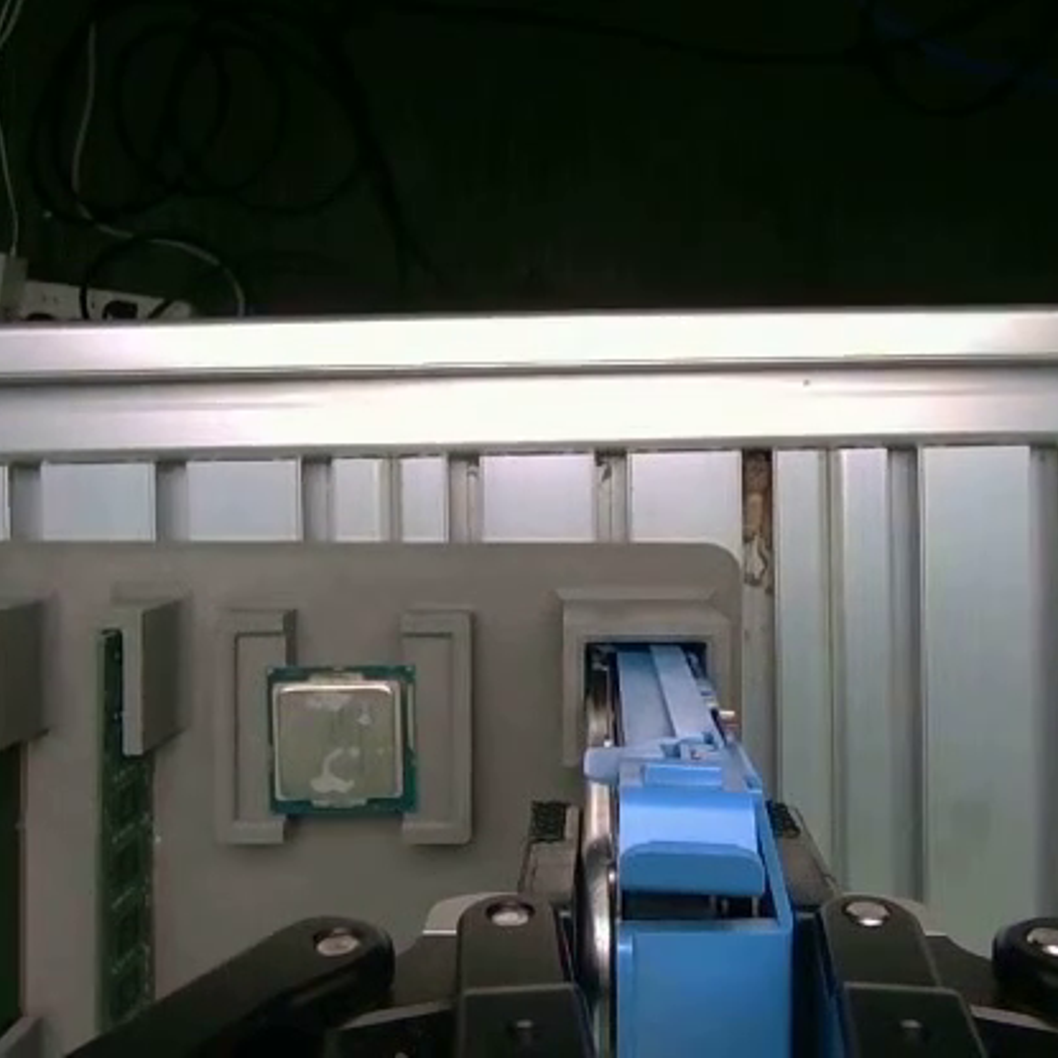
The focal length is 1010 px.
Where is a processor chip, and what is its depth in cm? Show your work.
Position in the image: (340, 720)
Endpoints: (340, 670), (343, 812)
Span in pixels = √((343 - 340)² + (812 - 670)²) = 142 px
True span ≈ 3.6 cm
Distance = focal length × true span / span in pixels = 1010 × 3.6 / 142 = 25.6 cm
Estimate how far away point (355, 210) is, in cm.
111.3
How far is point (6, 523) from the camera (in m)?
0.272
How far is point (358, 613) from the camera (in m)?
0.264
